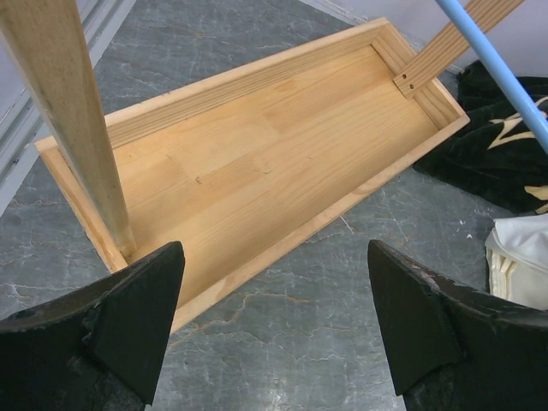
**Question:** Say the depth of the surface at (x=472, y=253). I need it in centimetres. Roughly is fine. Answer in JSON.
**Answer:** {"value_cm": 52}

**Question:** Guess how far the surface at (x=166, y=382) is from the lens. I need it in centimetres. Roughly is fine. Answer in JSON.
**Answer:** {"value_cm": 34}

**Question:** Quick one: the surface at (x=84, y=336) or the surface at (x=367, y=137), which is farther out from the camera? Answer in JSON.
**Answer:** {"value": "surface at (x=367, y=137)"}

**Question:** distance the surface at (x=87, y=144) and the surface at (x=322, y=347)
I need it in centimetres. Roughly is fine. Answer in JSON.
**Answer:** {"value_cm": 35}

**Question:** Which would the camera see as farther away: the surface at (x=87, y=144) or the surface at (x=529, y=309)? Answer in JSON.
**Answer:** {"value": "surface at (x=87, y=144)"}

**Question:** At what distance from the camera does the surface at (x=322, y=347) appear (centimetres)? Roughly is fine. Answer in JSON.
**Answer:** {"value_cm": 40}

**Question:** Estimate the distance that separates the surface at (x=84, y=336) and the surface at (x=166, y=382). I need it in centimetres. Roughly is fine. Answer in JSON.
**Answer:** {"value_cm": 31}

